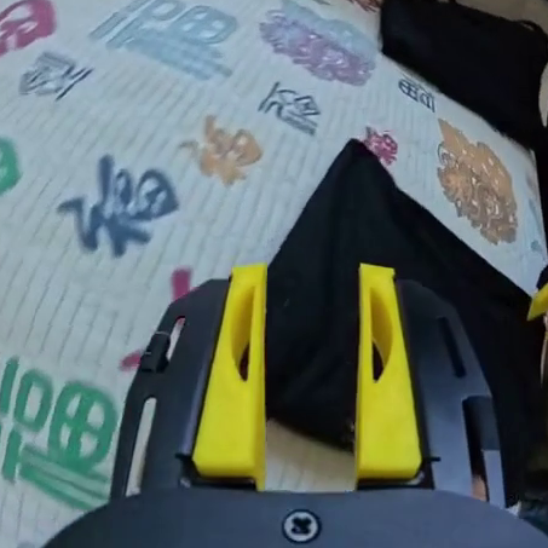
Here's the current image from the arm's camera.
Could you estimate how far pixel (x=316, y=97) is from the camera?
32.8 cm
Could you estimate how far pixel (x=177, y=241) is from the camera?
23.6 cm
Could you estimate how far pixel (x=404, y=146) is from the camera?
35.3 cm
Could you estimate how far pixel (x=524, y=324) is from the camera?
32.0 cm
